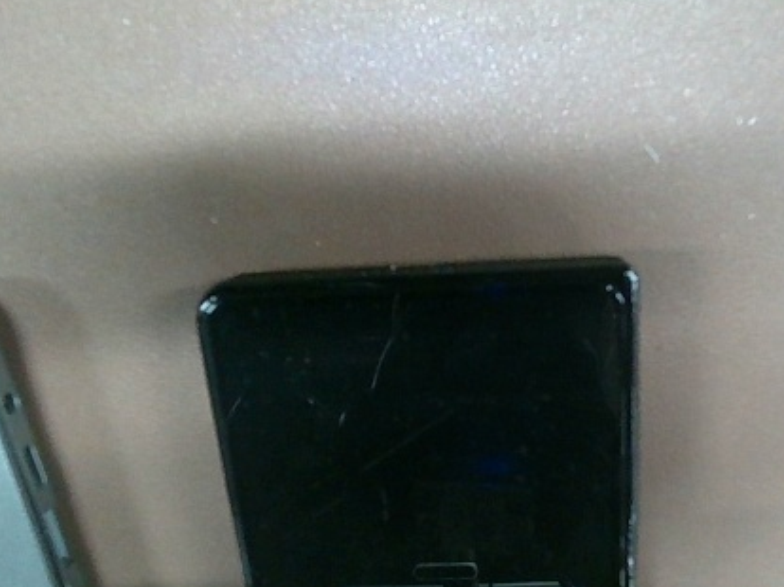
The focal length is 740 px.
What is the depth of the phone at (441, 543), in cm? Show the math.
Actual span ≈ 6.9 cm
Edges: (241, 543), (633, 543)
Apparent span = 633 - 241 = 392 px
Depth = focal length × actual span / apparent span = 740 × 6.9 / 392 = 13.0 cm
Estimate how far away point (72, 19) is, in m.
0.114
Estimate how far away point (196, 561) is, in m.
0.144
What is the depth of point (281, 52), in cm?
11.6
